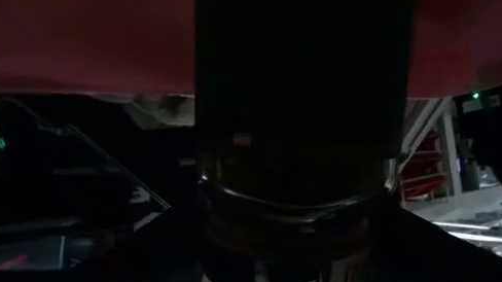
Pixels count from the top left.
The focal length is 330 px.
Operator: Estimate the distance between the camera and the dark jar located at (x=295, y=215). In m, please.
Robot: About 0.078m from the camera.
